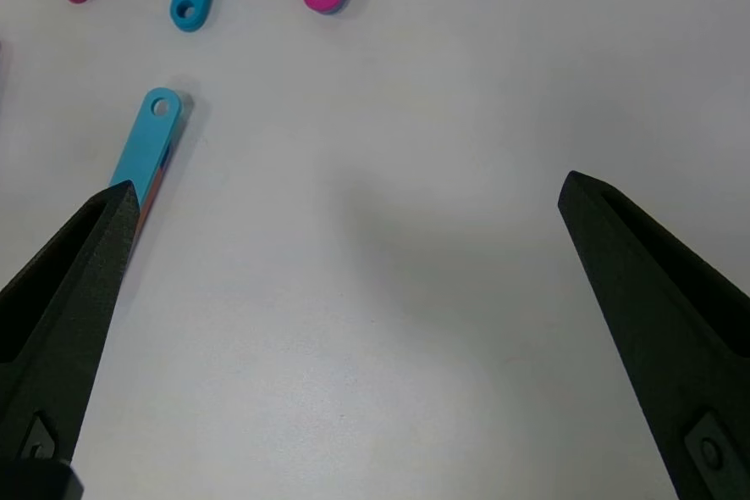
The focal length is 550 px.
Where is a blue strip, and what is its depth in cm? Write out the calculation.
Location: (146, 147)
Endpoints: (128, 137), (168, 153)
Size in the image = √((168 − 128)² + (153 − 137)²) = 43 px
True size ≈ 2.2 cm
Depth = focal length × true size ÷ size in the image = 550 × 2.2 ÷ 43 = 28.1 cm
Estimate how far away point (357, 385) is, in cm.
24.1
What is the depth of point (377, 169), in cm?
25.4
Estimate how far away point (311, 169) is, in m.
0.26
